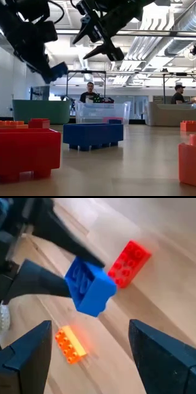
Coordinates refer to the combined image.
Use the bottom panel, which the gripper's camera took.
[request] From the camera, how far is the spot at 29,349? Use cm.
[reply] 6.9
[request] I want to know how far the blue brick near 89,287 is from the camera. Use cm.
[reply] 15.2
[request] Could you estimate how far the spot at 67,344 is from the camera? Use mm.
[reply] 359
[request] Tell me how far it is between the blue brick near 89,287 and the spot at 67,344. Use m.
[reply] 0.232
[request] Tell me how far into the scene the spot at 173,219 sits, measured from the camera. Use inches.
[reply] 10.5
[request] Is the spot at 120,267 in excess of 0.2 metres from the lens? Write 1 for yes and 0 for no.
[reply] 1
